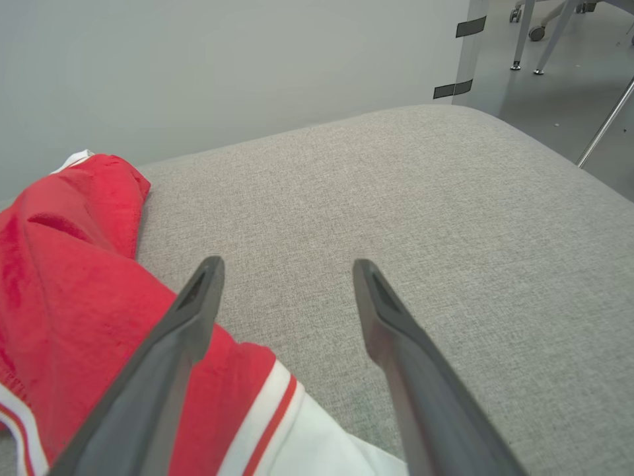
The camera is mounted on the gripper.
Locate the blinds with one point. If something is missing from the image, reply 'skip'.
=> skip
Figure out whether the spot at (282,308) or the spot at (566,36) is nearer the camera.
=> The spot at (282,308).
Work out how far the pale wall seen at (151,65) is from the camera's viewpoint. [m] Round it. If something is missing from the image, reply 'skip'.
=> 0.46 m.
Is it the case that the spot at (271,97) is closer to the camera than the sleeve seen at (317,442)? Answer yes or no. If something is missing from the image, reply 'skip'.
=> No.
